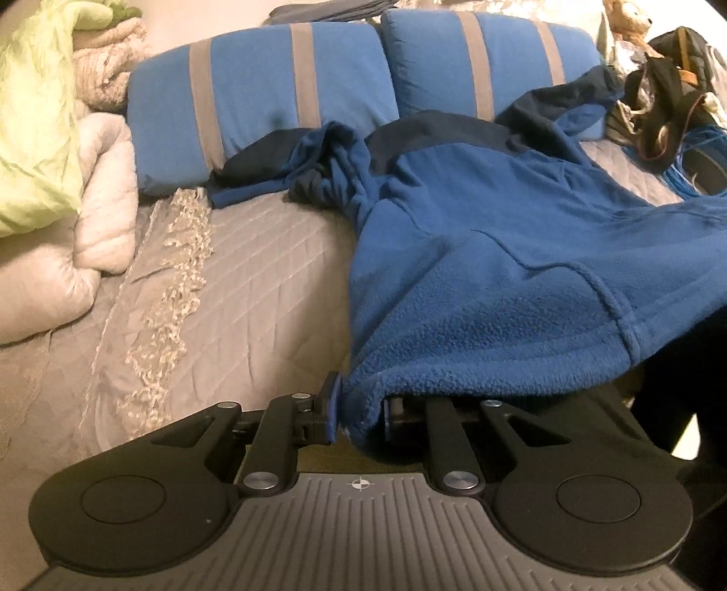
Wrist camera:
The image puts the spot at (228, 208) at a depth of 0.55 m.
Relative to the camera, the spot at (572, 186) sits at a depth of 0.45 m.
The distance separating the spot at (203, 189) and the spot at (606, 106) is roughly 0.97 m.
